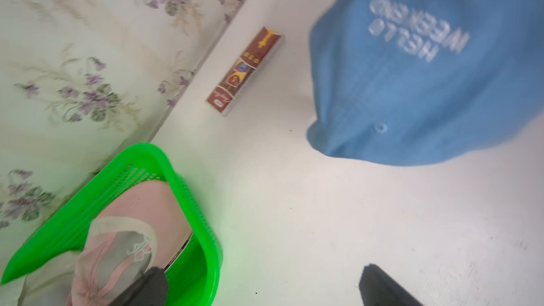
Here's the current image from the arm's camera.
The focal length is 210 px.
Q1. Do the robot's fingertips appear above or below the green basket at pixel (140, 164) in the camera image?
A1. Below.

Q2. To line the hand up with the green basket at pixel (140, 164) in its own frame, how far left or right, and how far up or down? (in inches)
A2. left: 8.5, down: 3.3

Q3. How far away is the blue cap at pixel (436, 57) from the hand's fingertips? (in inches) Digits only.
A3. 4.8

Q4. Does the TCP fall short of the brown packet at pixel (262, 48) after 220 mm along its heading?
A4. Yes.

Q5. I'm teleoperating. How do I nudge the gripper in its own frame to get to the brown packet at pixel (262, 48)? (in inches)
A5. left: 0.1, up: 3.4, forward: 15.6

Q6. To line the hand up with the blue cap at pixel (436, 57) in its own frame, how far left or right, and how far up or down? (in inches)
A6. right: 3.1, up: 3.3

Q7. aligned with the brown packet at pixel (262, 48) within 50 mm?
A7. No.

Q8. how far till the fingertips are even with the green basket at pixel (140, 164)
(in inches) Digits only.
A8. 10.1

